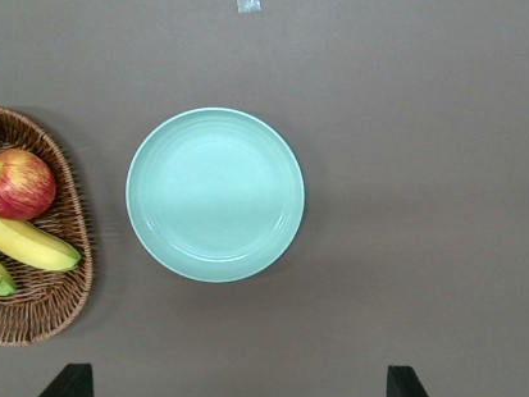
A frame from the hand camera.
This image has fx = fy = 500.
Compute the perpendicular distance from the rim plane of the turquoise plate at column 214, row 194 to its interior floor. around 19 mm
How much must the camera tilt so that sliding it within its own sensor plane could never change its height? around 12°
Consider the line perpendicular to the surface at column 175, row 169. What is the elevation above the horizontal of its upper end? around 87°
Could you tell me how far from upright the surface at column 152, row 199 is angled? around 68°
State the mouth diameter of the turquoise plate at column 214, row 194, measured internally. around 186 mm
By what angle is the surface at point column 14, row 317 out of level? around 30°
